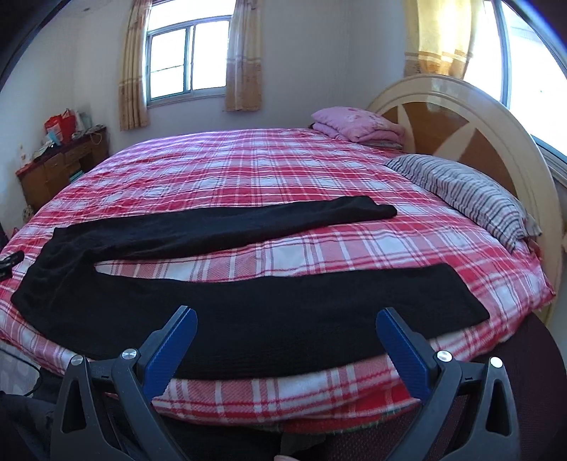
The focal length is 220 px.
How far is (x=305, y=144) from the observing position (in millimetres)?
972

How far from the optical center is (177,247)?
12.61 inches

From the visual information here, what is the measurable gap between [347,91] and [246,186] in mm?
2149

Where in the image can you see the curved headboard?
[460,117]

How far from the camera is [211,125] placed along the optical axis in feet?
6.53

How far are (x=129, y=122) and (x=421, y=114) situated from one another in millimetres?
2636

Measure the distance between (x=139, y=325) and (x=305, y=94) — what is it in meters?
2.42

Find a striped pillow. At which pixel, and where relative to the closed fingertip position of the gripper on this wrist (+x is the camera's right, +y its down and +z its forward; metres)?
(460, 191), offset (0.524, -0.193, 0.350)

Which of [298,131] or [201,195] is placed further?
[298,131]

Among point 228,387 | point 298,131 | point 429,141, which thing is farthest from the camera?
point 298,131

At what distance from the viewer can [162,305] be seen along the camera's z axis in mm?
234

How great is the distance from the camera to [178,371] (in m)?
0.17

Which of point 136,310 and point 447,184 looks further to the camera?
point 447,184

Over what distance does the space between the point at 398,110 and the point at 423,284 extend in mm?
1395

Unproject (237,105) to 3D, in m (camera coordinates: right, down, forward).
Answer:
(-0.468, -1.360, 1.787)

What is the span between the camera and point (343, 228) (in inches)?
14.27

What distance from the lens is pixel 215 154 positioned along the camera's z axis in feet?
2.62

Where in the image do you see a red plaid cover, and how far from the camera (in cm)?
[248, 166], 66.3 cm

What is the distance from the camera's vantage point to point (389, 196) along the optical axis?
542 millimetres

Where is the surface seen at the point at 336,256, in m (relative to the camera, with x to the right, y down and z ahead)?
(0.071, 0.017, 0.298)
